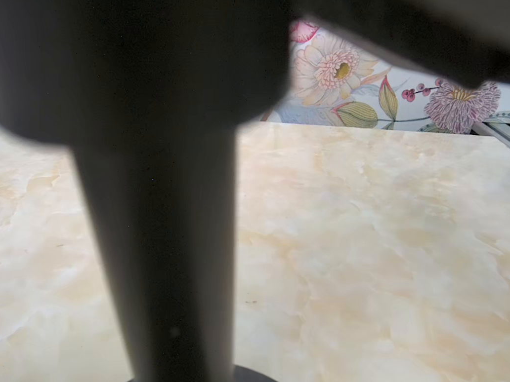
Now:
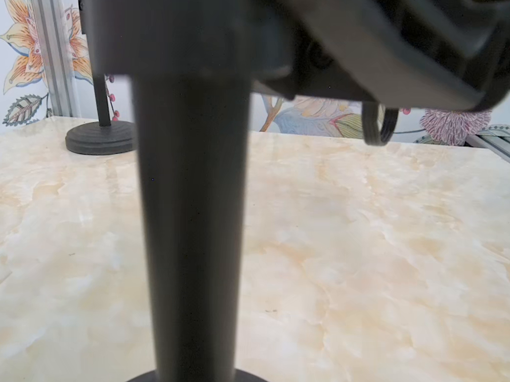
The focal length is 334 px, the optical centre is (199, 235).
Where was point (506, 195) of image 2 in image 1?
[506, 184]
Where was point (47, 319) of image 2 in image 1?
[30, 309]
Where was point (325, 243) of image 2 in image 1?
[313, 234]
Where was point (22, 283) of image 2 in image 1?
[10, 274]
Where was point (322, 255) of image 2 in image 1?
[309, 246]
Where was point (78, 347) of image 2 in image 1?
[58, 336]
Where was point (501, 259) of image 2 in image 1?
[493, 250]
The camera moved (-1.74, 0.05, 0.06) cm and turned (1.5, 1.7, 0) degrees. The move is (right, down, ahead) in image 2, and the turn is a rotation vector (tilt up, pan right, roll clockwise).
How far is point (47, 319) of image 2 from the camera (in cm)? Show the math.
Same point in image 1: (30, 309)
Lens distortion: small, but non-square pixels can throw off triangulation
Depth ≈ 19.2 cm
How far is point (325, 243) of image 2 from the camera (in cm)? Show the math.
Same point in image 1: (313, 234)
Lens distortion: small
Corrected for the turn = (313, 234) rotated by (-1.5, -1.7, 0) degrees = (302, 243)
Shift in x = 302 - 325 = -23 px
Pixels from centre = 302 - 199 = 103 px
Depth = (focal length × move right - pixels from centre × move ahead) / shift = (334 × (-1.74) - 103 × 0.06) / (-23) = (-581.16 - 6.18) / (-23) = -587.34 / (-23) = 25.5 cm
